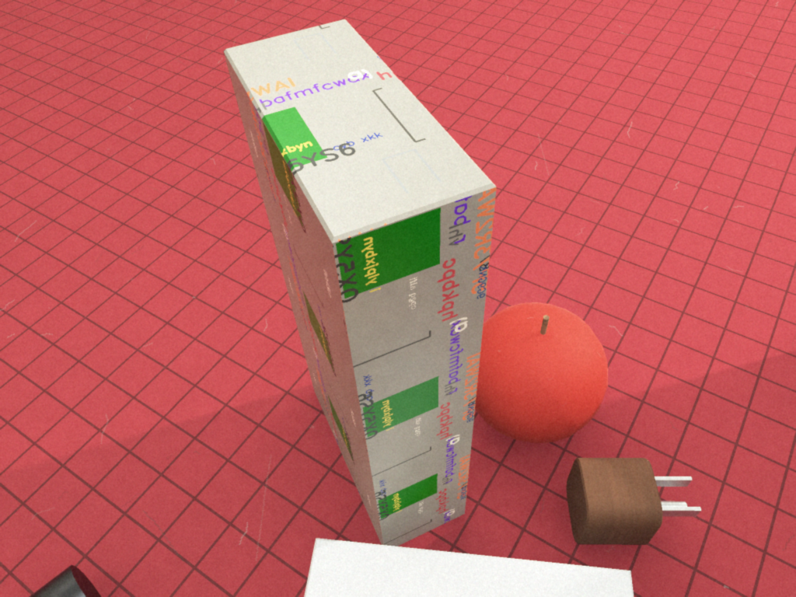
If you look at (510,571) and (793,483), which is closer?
(510,571)

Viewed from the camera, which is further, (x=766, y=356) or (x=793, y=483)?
(x=766, y=356)

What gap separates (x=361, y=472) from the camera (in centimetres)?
23.5

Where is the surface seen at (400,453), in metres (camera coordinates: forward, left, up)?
(0.205, -0.001, -0.051)

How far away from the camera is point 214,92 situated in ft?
1.673

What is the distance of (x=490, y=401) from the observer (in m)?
0.266

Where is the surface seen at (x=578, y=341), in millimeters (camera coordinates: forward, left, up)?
(262, -76, -18)

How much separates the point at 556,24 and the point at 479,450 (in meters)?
0.429

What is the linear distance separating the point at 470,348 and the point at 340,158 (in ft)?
0.220

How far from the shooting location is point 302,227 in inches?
6.14

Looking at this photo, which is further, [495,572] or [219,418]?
[219,418]

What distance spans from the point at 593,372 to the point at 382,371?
127mm

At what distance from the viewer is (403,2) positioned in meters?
0.603

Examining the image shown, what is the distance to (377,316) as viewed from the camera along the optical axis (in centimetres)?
14.9

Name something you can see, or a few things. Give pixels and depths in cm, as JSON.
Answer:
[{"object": "box", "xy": [374, 263], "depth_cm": 13.5}]

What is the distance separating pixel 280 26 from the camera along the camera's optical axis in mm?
582

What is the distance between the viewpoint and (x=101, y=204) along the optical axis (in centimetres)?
42.2

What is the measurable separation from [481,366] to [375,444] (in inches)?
3.47
